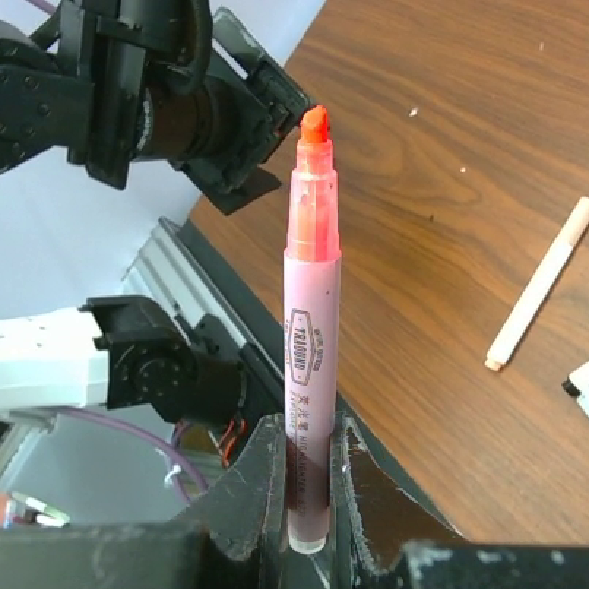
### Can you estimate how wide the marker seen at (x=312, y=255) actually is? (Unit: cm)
Best guess: 1.1cm.

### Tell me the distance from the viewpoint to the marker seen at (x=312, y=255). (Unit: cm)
Close to 10.7cm.

